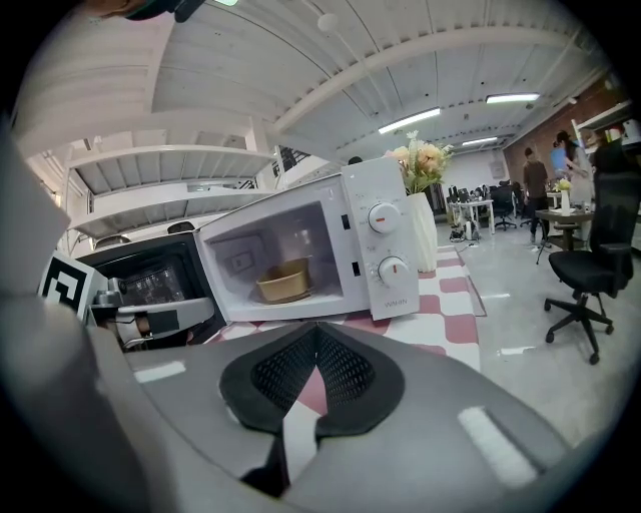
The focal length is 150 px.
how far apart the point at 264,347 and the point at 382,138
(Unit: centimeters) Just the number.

436.9

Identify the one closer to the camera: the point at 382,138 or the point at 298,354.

point at 298,354

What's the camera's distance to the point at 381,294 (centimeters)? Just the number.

21.5

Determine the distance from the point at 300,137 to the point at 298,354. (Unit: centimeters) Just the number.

352.8

